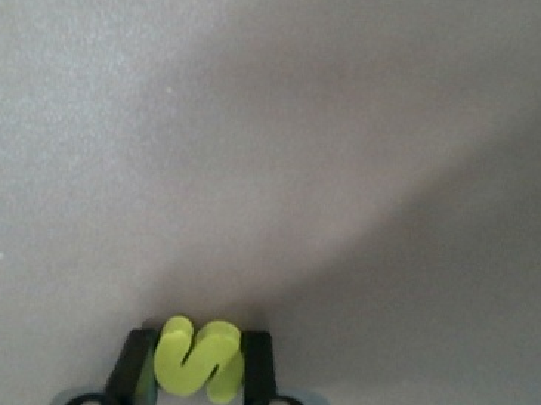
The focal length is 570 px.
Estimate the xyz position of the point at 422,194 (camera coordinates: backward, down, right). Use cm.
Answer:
(-15.0, -0.2, 3.9)

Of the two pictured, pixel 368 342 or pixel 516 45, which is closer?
pixel 516 45

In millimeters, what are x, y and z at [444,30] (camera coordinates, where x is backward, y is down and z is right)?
(-140, -43, 43)

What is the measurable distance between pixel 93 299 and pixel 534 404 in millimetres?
124

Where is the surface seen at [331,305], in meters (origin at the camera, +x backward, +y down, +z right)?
(-0.159, 0.028, 0.016)

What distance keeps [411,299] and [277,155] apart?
0.05 metres

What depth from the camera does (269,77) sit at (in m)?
0.14

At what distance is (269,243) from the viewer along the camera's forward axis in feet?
0.51

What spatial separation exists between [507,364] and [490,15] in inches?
3.62

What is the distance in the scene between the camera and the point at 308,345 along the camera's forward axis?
0.16 meters

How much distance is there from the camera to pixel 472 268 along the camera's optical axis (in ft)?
0.51

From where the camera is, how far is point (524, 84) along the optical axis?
0.468ft

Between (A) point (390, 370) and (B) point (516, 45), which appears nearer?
(B) point (516, 45)

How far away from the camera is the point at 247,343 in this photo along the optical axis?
0.500ft

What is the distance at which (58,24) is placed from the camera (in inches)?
5.67

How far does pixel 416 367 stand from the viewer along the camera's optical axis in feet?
0.53

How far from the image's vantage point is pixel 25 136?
0.15 meters

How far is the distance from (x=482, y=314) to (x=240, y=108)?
84 mm

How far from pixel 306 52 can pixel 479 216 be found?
2.42 inches

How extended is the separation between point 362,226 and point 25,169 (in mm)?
93
